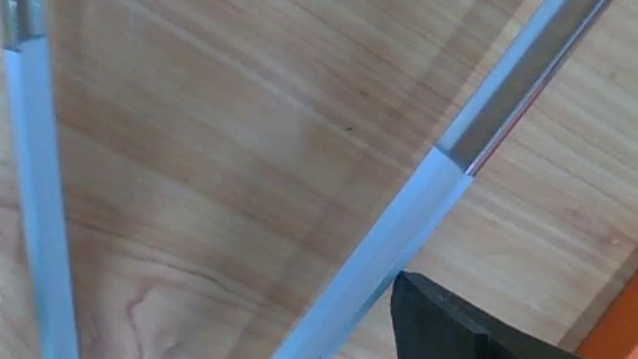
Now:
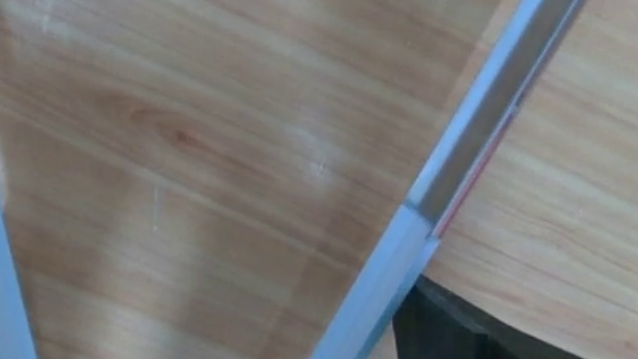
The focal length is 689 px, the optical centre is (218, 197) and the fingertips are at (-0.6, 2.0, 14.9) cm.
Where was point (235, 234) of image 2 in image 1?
[196, 63]
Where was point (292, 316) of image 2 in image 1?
[263, 164]
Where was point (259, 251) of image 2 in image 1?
[224, 86]
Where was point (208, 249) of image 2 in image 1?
[170, 78]
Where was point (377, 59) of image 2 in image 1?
out of view
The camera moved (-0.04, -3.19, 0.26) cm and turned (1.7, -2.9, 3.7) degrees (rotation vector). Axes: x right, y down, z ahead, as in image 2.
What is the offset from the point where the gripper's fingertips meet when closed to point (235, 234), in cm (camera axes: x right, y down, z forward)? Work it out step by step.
Match in image 1: (196, 63)
Lens distortion: small
Corrected for the turn = (196, 63) rotated by (-1.7, 2.9, -3.7) degrees = (223, 85)
Disparity in y = 85 − 234 = -149 px
Pixels from centre = 85 − 197 = -112 px
Depth = (focal length × move down − pixels from centre × move ahead) ÷ disparity = (689 × (-3.19) − (-112) × 0.26) ÷ (-149) = (-2197.91 − (-29.12)) ÷ (-149) = -2168.79 ÷ (-149) = 14.6 cm
Right of the camera = (x − centre x) × depth ÷ focal length = (235 − 218) × 14.6 ÷ 689 = 0.4 cm
Down from the camera = (y − centre y) × depth ÷ focal length = (234 − 197) × 14.6 ÷ 689 = 0.8 cm
From the fingertips = (right, down, depth) − fingertips = (0.4, 0.8, 14.6) − (-0.6, 2.0, 14.9) = (1.0, -1.2, -0.3) cm
Would closing now pinch that exact spot? maybe
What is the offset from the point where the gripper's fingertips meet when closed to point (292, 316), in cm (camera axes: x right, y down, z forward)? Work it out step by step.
Match in image 1: (263, 164)
Lens distortion: small
Corrected for the turn = (263, 164) rotated by (-1.7, 2.9, -3.7) degrees = (297, 180)
Disparity in y = 180 − 316 = -136 px
Pixels from centre = 180 − 197 = -17 px
Depth = (focal length × move down − pixels from centre × move ahead) ÷ disparity = (689 × (-3.19) − (-17) × 0.26) ÷ (-136) = (-2197.91 − (-4.42)) ÷ (-136) = -2193.49 ÷ (-136) = 16.1 cm
Right of the camera = (x − centre x) × depth ÷ focal length = (292 − 218) × 16.1 ÷ 689 = 1.7 cm
Down from the camera = (y − centre y) × depth ÷ focal length = (316 − 197) × 16.1 ÷ 689 = 2.8 cm
From the fingertips = (right, down, depth) − fingertips = (1.7, 2.8, 16.1) − (-0.6, 2.0, 14.9) = (2.3, 0.8, 1.2) cm
Would closing now pinch that exact spot? maybe
